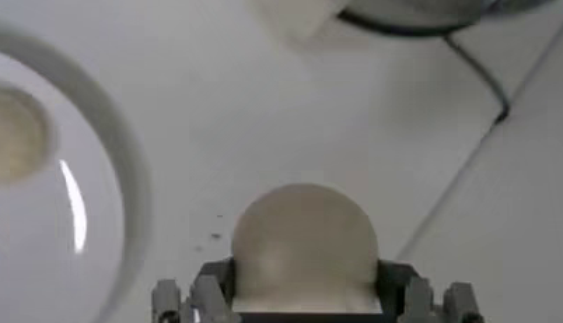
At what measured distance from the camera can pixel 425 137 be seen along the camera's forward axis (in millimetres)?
544

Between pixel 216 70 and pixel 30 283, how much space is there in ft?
0.908

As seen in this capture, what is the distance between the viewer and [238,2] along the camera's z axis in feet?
1.503

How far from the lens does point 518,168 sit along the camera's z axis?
0.593 meters

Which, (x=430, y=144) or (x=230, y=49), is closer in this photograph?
(x=230, y=49)

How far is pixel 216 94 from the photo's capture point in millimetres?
467

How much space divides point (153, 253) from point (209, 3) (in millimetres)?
260

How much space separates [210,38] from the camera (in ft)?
1.499

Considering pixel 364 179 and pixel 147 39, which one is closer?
pixel 147 39

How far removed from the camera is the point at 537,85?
579 mm

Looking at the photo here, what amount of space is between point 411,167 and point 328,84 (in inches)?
5.69

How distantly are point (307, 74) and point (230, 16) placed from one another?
0.100 metres

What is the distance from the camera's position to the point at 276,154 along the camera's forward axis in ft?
1.624

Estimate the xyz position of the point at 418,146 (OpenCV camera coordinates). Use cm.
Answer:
(16.2, -1.8, 54.3)

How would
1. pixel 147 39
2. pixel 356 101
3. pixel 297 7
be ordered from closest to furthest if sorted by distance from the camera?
1. pixel 297 7
2. pixel 147 39
3. pixel 356 101

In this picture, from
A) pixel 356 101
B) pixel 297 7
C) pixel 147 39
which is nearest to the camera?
pixel 297 7

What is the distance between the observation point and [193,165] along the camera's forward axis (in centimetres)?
47.2

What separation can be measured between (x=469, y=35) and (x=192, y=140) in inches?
13.76

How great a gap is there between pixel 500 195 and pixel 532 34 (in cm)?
20.7

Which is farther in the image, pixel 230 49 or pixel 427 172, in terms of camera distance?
pixel 427 172

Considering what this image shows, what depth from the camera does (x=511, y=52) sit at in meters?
0.565

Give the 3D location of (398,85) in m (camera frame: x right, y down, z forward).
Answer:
(0.134, -0.086, 0.524)

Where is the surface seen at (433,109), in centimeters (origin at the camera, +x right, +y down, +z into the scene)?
(18.0, -6.1, 54.2)
